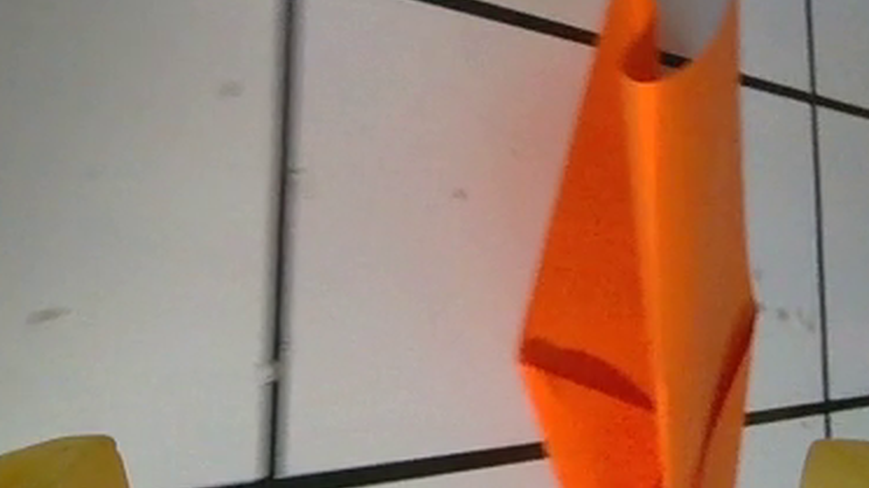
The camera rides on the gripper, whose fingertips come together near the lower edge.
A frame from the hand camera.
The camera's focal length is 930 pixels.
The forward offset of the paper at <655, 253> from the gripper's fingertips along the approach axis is 0.101m.
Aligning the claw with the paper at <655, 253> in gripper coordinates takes 0.043m to the right and 0.037m down.
